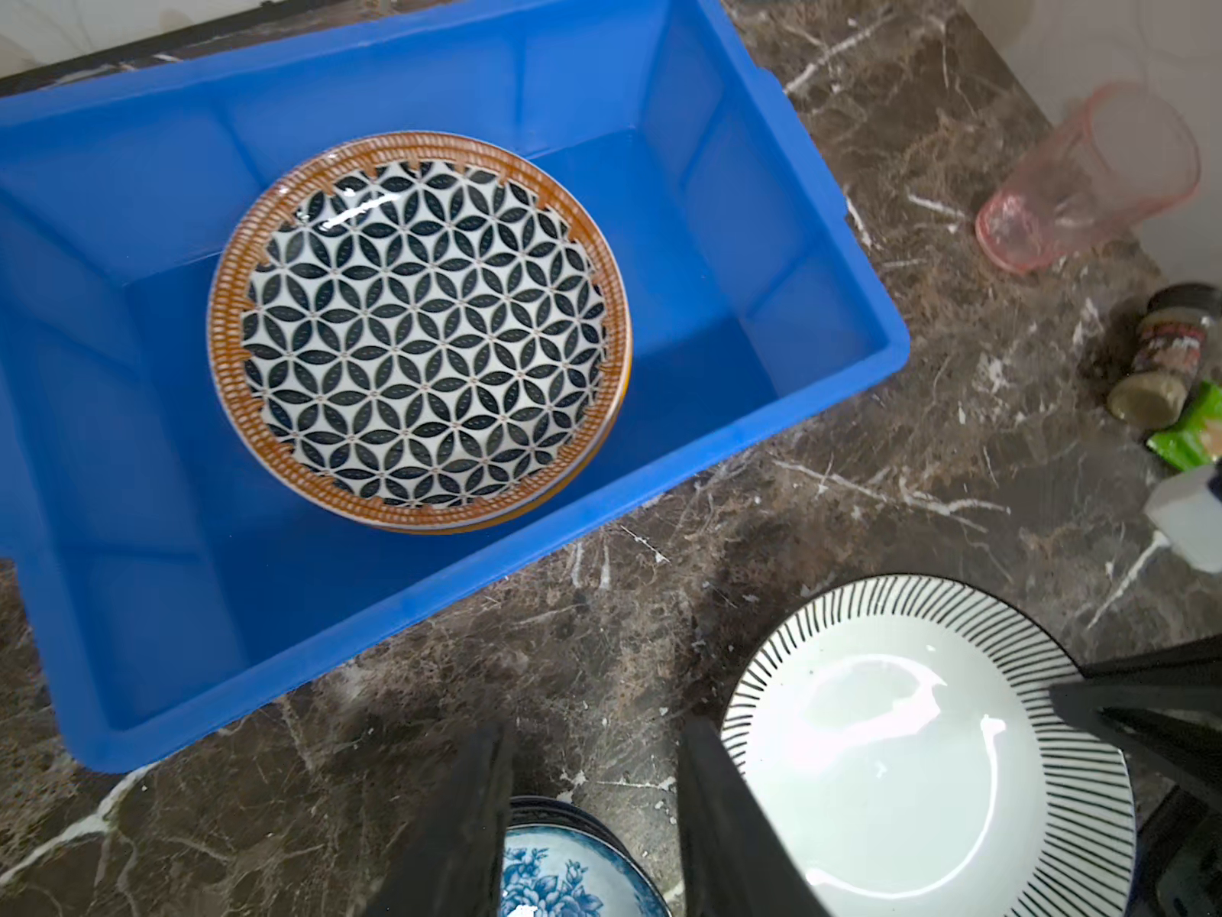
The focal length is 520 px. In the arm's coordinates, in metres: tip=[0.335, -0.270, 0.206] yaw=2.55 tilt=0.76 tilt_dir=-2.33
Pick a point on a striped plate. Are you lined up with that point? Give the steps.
Striped plate: at (937, 800)
Going straight down, the gripper lands at: (528, 663)
Offset right in the image: about 0.224 m
Offset up in the image: about -0.069 m
Image right, in the arm's axes = (cos(yaw), sin(yaw)) = (cos(2.55), sin(2.55)) = (-0.830, 0.558)
Image up, in the arm's axes = (-sin(yaw), cos(yaw)) = (-0.558, -0.830)
Move = offset right * image right + offset up * image up = 0.224 * (-0.830, 0.558) + (-0.069) * (-0.558, -0.830) = (-0.147, 0.182) m
Goal = tip + move = (0.335, -0.270) + (-0.147, 0.182) = (0.188, -0.088) m
Distance to move = sqrt((-0.147)^2 + 0.182^2) = 0.234 m
Lined up (within 0.02 m)? 0.234 >= 0.02, so no
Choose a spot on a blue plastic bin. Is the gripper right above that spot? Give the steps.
Blue plastic bin: at (198, 587)
Going straight down, the gripper lands at: (528, 663)
Offset right in the image: about -0.157 m
Offset up in the image: about 0.036 m
Image right, in the arm's axes = (cos(yaw), sin(yaw)) = (cos(2.55), sin(2.55)) = (-0.830, 0.558)
Image up, in the arm's axes = (-sin(yaw), cos(yaw)) = (-0.558, -0.830)
Move = offset right * image right + offset up * image up = -0.157 * (-0.830, 0.558) + 0.036 * (-0.558, -0.830) = (0.110, -0.117) m
Goal = tip + move = (0.335, -0.270) + (0.110, -0.117) = (0.445, -0.387) m
Distance to move = sqrt(0.110^2 + (-0.117)^2) = 0.161 m
Lined up (within 0.02 m)? 0.161 >= 0.02, so no
